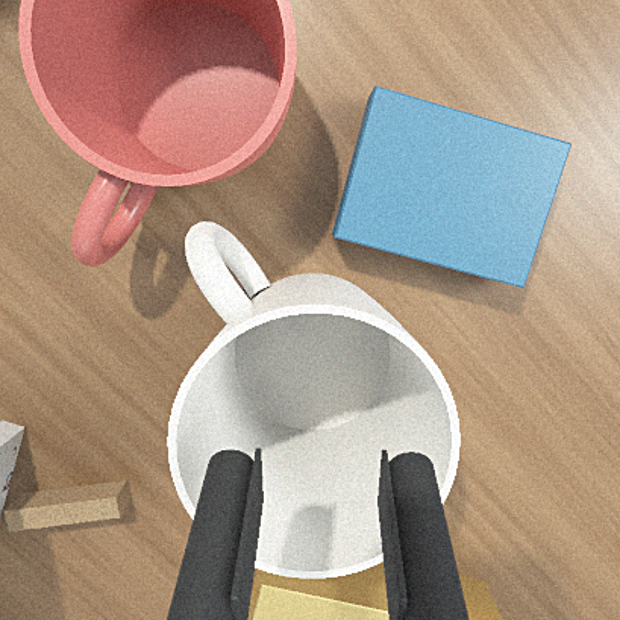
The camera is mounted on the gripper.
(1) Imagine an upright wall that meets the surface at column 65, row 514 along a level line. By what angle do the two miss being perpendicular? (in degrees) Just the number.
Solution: 0
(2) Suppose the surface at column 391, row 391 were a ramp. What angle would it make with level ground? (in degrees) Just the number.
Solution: 87
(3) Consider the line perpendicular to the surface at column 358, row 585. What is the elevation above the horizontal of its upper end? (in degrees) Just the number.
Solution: 0
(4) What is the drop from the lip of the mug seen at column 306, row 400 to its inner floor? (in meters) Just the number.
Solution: 0.097
